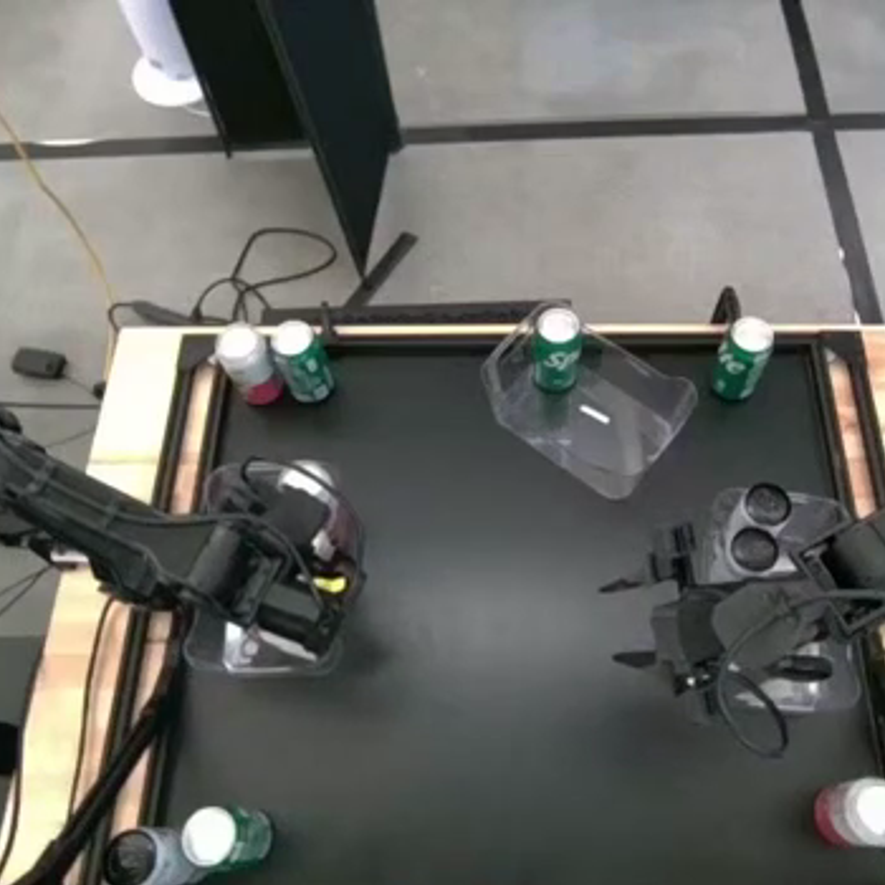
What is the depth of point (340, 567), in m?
0.86
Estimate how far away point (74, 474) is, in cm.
68.4
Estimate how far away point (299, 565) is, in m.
0.85
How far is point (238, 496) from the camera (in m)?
0.87
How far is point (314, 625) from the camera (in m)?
0.74
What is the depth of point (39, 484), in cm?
67.1
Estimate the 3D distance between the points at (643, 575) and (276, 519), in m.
0.38
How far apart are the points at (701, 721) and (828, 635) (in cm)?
13.2
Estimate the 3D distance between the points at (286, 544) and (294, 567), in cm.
2.7
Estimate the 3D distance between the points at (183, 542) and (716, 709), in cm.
48.8
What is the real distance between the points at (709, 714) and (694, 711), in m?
0.01
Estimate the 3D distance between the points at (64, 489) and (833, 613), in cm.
63.3
